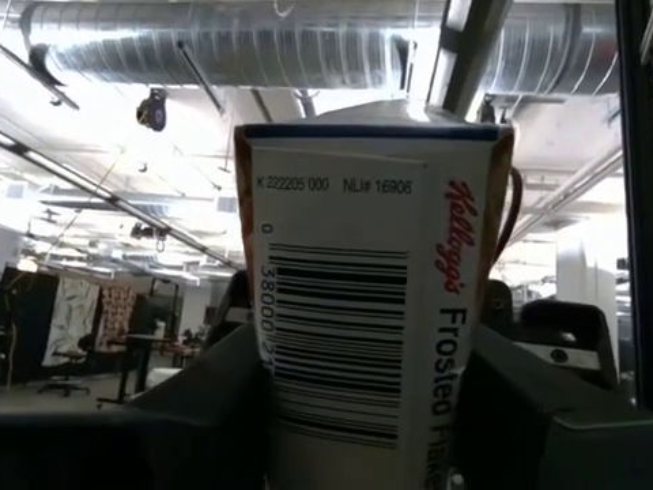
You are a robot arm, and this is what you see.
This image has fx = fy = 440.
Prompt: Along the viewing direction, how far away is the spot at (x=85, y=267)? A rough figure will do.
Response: 18 ft

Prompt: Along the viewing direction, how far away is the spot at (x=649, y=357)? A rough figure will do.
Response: 2 ft

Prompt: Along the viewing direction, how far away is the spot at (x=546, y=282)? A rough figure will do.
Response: 16 ft

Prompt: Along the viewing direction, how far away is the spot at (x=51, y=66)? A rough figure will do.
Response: 9 ft

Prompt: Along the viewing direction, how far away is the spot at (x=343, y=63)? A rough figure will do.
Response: 8 ft

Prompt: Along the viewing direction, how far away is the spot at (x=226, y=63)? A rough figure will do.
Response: 8 ft

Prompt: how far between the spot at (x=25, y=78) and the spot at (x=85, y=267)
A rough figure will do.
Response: 10 ft

